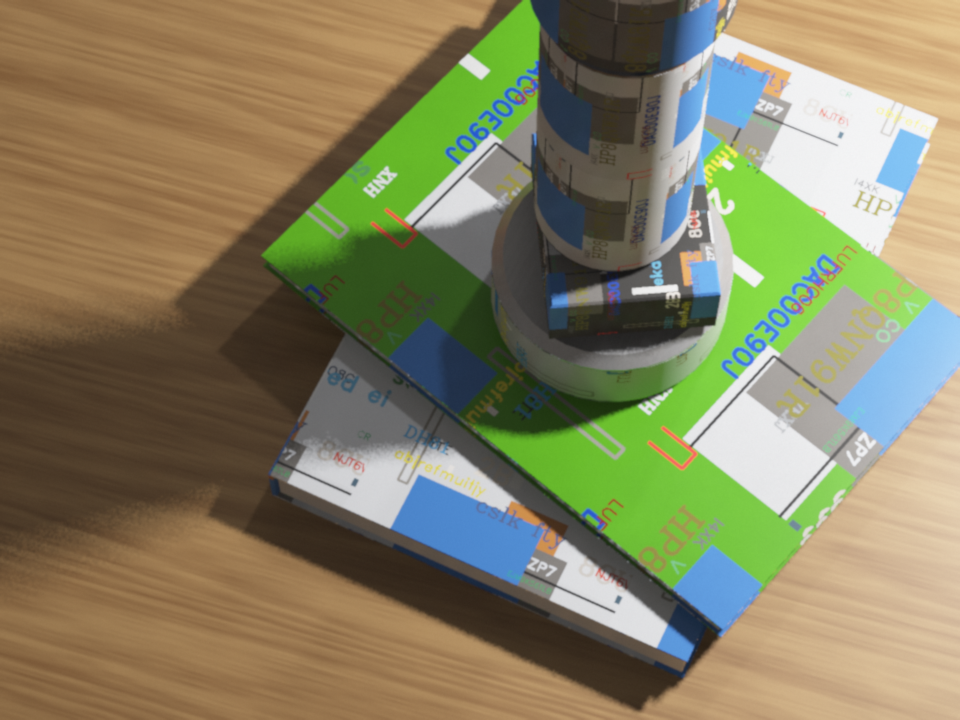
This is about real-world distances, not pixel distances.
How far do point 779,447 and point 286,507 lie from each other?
0.585ft

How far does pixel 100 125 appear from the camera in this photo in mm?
984

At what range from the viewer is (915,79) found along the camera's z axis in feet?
3.252

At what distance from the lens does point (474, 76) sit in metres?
0.959

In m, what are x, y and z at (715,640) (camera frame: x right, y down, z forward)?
(0.083, 0.099, 0.896)

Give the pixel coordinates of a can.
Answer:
[616,156]

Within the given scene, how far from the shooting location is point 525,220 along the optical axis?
89.3 cm

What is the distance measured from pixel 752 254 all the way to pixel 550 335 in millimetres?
98

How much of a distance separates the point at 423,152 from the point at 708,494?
0.170 meters

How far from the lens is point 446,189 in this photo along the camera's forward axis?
0.938 meters

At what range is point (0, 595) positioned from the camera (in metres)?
0.904

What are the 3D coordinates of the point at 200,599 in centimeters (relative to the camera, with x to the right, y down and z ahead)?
(-9.9, 8.5, 90.3)

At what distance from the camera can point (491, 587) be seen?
90.4cm

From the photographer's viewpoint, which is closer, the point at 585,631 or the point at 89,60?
the point at 585,631

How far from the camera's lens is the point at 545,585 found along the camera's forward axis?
88.3 cm

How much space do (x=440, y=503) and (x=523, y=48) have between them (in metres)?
0.184

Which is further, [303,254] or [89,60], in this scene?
[89,60]
